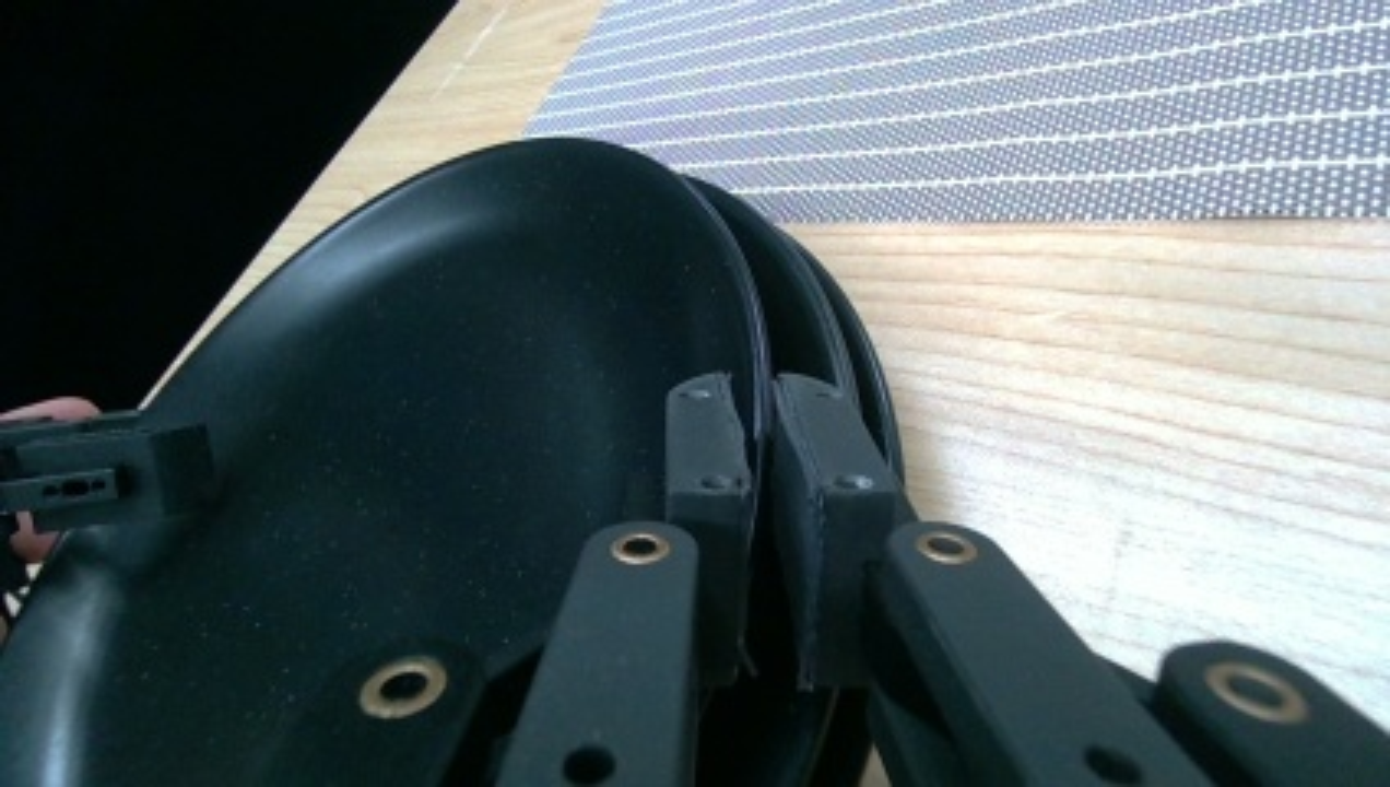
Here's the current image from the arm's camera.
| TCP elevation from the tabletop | 4.5 cm |
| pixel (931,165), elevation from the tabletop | 0.0 cm |
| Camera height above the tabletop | 13.4 cm |
